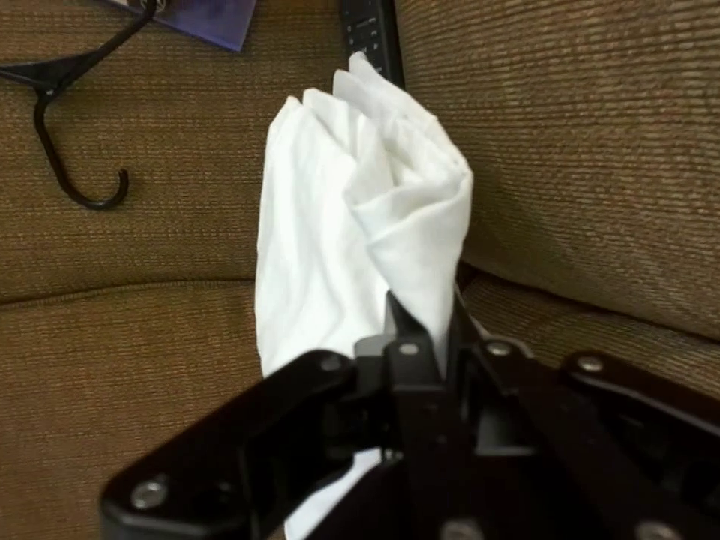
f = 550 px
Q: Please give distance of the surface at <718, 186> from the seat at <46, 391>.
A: 49cm
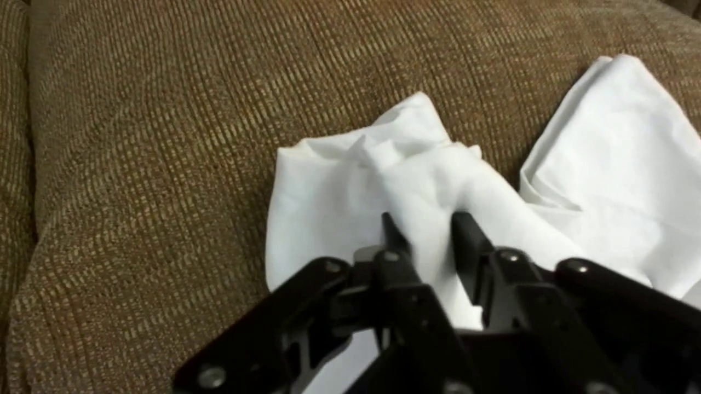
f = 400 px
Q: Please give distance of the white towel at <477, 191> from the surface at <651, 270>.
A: 16cm
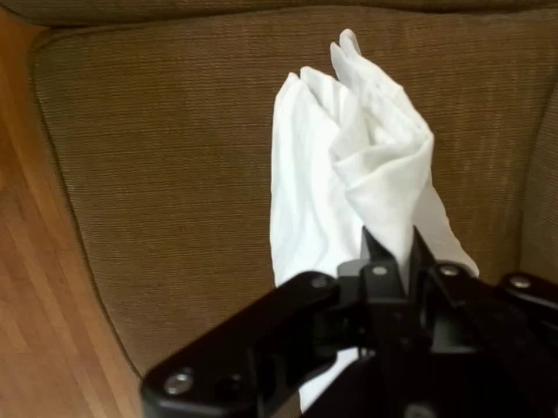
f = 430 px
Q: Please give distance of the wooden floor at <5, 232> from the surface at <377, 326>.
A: 139cm
